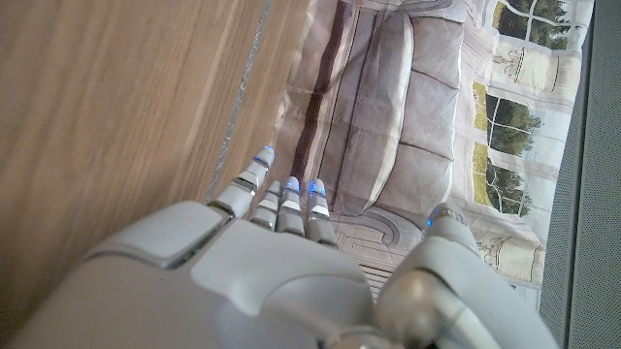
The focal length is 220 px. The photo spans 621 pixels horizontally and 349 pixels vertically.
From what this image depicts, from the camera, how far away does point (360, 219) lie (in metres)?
0.560

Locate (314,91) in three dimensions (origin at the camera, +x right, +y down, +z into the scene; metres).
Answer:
(0.002, -0.211, 0.548)

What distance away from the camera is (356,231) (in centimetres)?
56.7

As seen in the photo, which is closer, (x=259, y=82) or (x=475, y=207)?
(x=259, y=82)

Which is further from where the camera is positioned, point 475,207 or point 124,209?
point 475,207

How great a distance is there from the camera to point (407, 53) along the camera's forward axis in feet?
1.827

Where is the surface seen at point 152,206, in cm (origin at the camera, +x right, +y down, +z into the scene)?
(-12.7, 1.8, 17.0)

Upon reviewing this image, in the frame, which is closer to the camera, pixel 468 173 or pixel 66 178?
pixel 66 178

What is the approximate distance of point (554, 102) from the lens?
0.628 m

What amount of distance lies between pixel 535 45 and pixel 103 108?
3.269 ft

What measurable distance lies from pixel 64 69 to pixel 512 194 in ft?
2.740

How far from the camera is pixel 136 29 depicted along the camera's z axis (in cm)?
11.9

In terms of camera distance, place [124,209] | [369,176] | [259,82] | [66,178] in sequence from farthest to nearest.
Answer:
1. [369,176]
2. [259,82]
3. [124,209]
4. [66,178]

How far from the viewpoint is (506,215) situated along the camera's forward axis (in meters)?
0.595

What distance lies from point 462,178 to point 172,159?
0.626 metres

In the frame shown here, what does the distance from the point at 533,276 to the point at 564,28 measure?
684 millimetres

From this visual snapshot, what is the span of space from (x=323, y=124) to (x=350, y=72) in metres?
0.147

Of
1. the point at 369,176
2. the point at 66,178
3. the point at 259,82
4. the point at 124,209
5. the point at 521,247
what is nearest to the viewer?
the point at 66,178

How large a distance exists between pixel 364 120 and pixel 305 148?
15.8cm

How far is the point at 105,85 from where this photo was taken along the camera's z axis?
4.32 inches

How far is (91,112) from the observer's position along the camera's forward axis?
0.350 ft

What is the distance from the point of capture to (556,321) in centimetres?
103.7

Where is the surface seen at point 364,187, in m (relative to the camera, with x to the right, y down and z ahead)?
(0.122, 0.012, 0.526)
